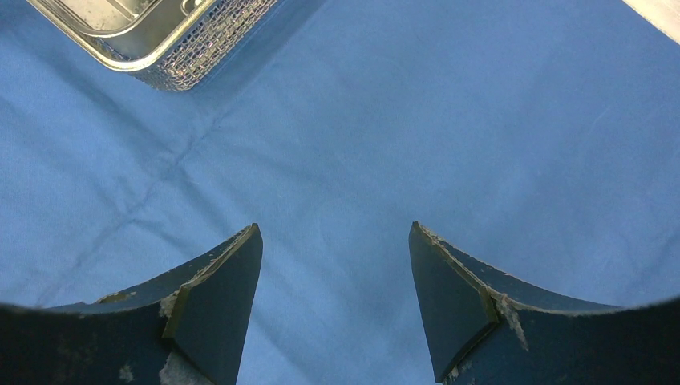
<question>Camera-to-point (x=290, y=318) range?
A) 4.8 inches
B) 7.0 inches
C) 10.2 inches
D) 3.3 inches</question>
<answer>C</answer>
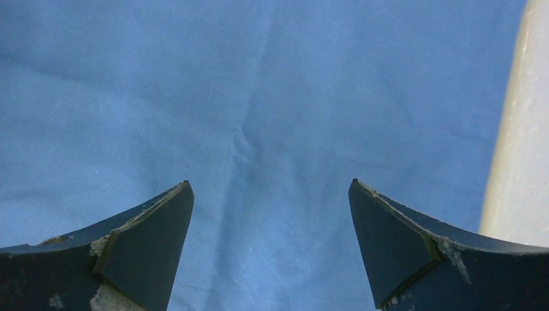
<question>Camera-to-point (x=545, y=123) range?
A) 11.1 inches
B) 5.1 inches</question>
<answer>A</answer>
